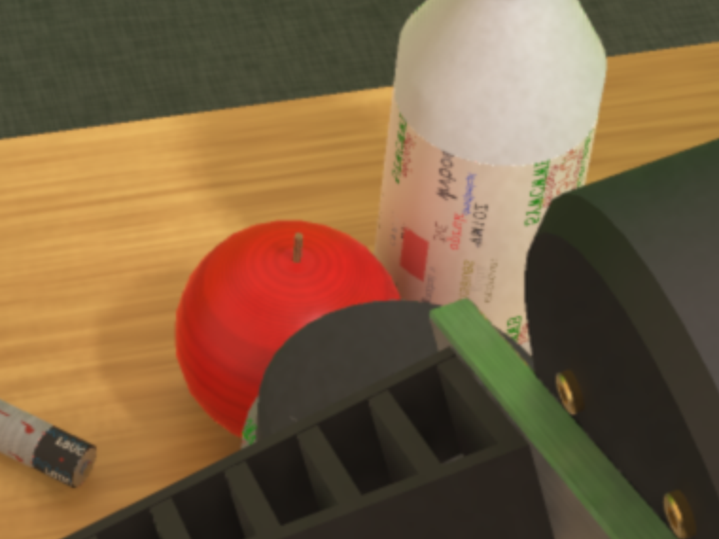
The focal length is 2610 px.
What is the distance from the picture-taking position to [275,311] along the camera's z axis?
30.12 inches

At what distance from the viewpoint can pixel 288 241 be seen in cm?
78.1

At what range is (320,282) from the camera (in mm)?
771

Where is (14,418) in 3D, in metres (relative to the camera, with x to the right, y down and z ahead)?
(-0.104, 0.045, 0.790)

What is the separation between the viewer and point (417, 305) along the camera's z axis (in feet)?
2.367

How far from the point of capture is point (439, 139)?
2.506 ft

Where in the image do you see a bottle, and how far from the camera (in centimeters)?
(489, 112), 75.1 centimeters

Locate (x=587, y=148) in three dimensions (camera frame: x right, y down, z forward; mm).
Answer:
(68, -36, 782)

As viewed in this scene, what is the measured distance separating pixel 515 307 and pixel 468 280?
0.021 metres

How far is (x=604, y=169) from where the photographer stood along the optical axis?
90.7 cm

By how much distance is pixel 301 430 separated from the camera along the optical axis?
31.8 cm

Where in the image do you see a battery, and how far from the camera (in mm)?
(16,434), 788 mm

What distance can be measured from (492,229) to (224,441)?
0.108 meters

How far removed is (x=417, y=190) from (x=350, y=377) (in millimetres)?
100

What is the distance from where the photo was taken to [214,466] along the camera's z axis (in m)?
0.316
